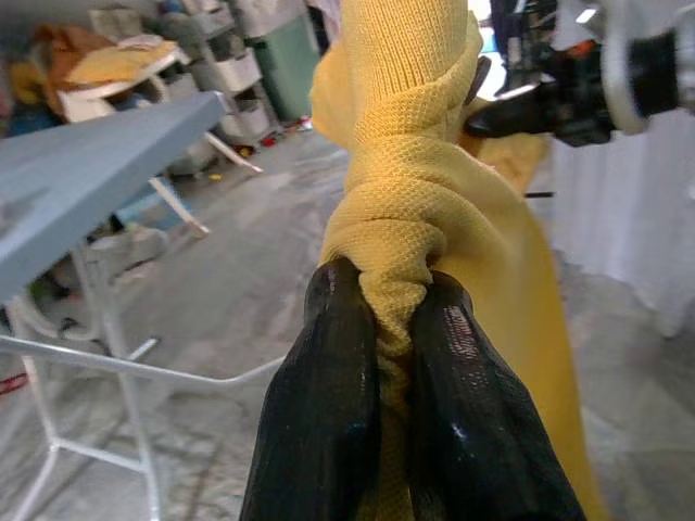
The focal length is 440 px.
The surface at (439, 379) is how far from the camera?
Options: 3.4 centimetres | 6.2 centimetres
6.2 centimetres
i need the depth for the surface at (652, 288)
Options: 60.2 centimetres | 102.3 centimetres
102.3 centimetres
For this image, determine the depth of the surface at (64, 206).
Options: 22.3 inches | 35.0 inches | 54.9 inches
22.3 inches
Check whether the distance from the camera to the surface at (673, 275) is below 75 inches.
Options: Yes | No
Yes
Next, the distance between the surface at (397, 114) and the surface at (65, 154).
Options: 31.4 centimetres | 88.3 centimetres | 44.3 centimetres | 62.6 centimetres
88.3 centimetres
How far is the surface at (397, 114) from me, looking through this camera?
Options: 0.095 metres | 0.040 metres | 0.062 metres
0.095 metres
